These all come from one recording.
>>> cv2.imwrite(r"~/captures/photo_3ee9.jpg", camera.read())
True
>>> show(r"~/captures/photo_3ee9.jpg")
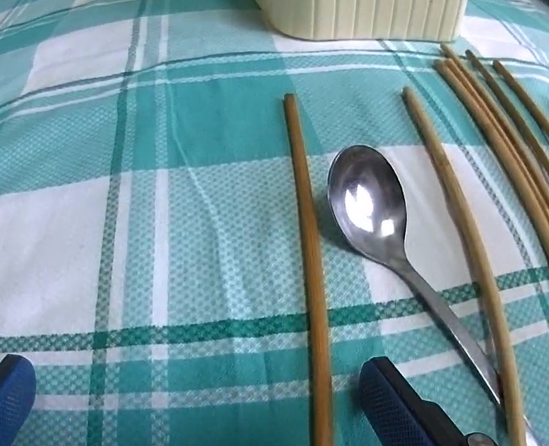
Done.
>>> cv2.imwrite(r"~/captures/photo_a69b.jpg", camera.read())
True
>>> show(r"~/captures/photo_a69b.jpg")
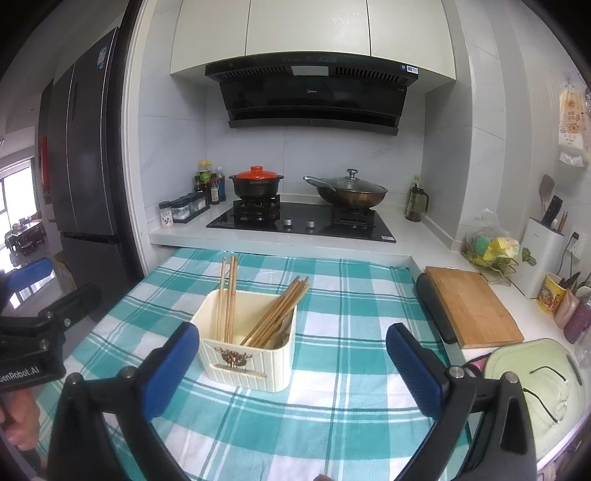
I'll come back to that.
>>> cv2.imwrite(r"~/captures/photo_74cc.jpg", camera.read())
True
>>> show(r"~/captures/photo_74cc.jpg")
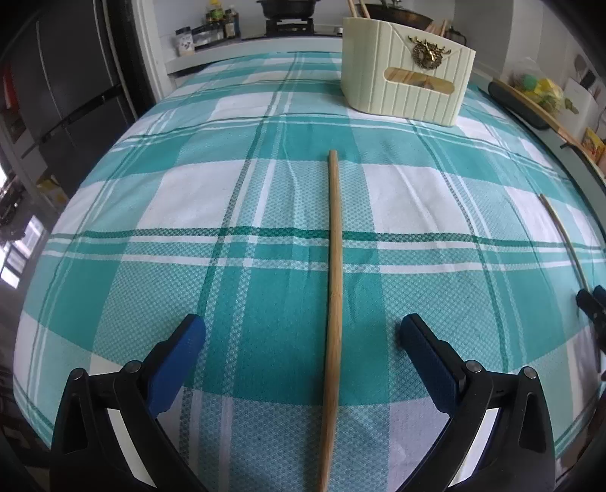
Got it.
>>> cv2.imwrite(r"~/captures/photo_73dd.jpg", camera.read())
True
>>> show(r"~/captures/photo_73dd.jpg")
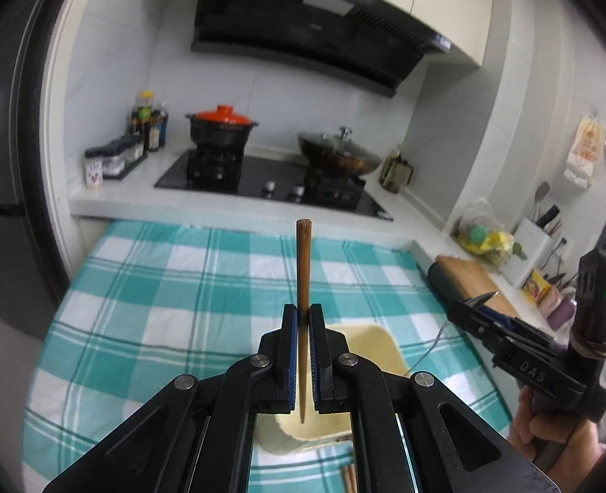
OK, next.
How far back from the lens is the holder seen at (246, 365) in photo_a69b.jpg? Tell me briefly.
Roughly 30.8 cm from the viewpoint.

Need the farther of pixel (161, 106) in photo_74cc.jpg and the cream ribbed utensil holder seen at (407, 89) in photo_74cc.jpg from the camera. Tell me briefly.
Pixel (161, 106) in photo_74cc.jpg is the farther one.

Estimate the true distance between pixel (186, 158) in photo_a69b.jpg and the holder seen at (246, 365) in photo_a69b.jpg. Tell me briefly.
They're about 108.1 cm apart.

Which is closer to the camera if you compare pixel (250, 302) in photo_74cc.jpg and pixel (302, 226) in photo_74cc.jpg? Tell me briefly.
I'd say pixel (250, 302) in photo_74cc.jpg.

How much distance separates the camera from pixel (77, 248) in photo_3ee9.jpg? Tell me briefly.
Close to 14.0 cm.

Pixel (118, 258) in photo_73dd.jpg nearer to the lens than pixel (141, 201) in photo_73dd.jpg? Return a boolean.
true

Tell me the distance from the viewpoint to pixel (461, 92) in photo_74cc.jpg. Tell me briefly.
Estimated at 19.1 cm.

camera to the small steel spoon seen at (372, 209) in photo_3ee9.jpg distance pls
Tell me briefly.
Around 14.4 cm.

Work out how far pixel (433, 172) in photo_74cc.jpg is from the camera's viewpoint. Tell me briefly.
The camera is 17.6 cm from pixel (433, 172) in photo_74cc.jpg.

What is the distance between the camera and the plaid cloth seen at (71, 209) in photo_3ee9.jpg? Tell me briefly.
That's 15.2 cm.

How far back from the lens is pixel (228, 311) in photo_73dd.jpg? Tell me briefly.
It's about 39.2 cm away.

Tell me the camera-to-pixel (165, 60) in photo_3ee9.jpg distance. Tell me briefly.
Pixel (165, 60) in photo_3ee9.jpg sits about 22.6 cm away.

